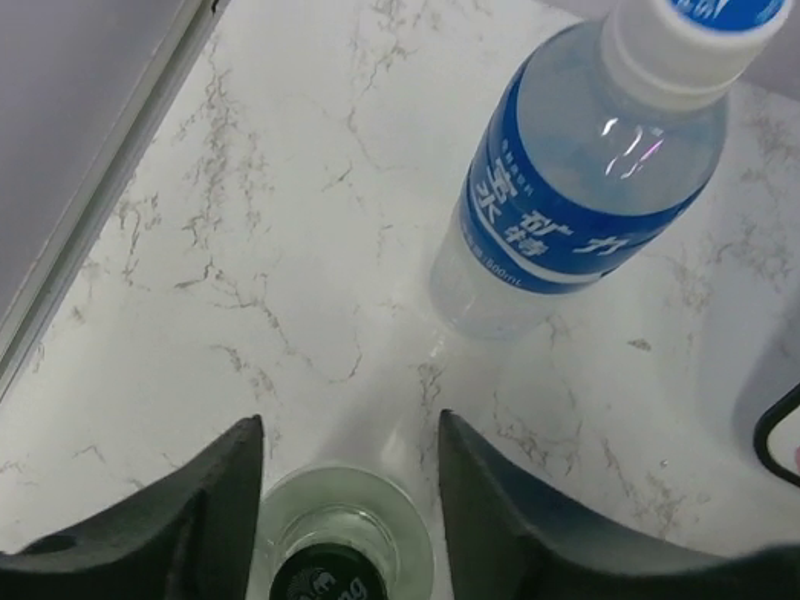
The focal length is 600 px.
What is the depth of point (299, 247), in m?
0.32
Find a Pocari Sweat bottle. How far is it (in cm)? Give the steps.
Pixel: (603, 140)
Endpoints: (502, 97), (697, 195)
Size in the image = √((697 − 502)² + (195 − 97)²) = 218 px
True size ≈ 5.8 cm
Distance from the camera = focal length × true size ÷ size in the image = 600 × 5.8 ÷ 218 = 16.0 cm
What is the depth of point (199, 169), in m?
0.33
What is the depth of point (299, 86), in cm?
34.2
